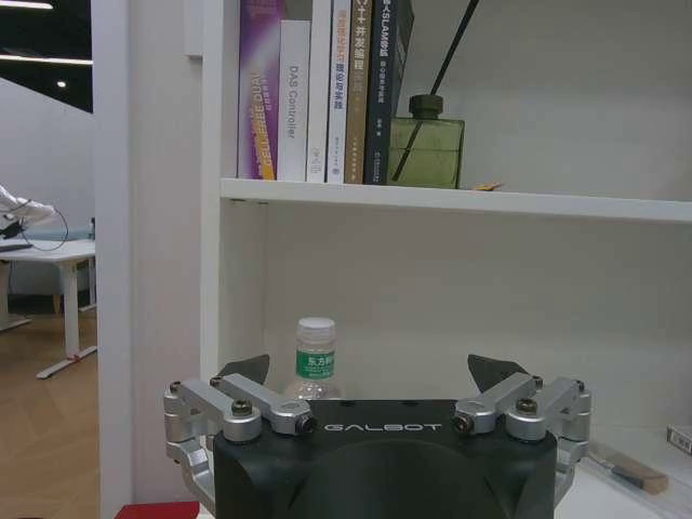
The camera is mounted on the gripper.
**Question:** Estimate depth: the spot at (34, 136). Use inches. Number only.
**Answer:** 142.8

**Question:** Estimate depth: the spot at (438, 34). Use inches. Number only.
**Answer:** 24.1

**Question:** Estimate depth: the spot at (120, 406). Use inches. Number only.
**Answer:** 26.9

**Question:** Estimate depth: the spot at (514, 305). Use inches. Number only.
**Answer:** 26.1

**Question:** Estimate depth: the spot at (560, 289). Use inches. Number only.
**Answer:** 25.9

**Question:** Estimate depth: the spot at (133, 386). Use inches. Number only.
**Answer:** 27.0

